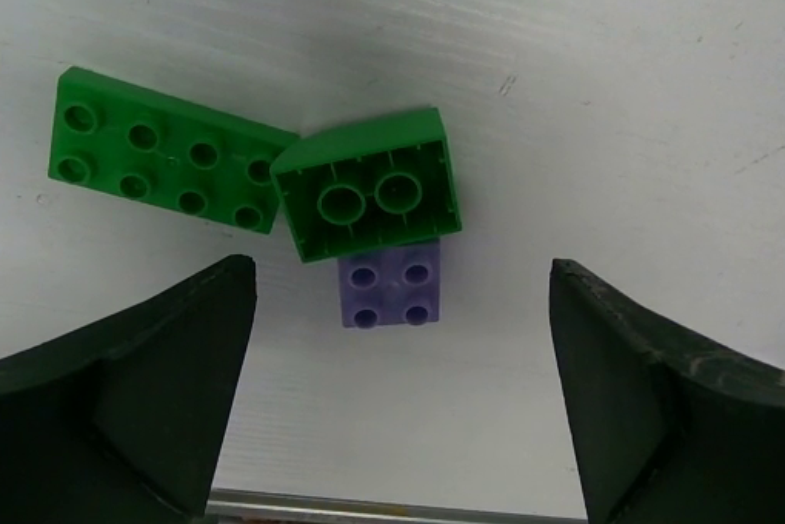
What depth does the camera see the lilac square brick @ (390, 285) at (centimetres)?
18.5 cm.
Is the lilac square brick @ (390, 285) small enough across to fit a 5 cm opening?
Yes.
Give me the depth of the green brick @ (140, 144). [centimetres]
16.5 cm.
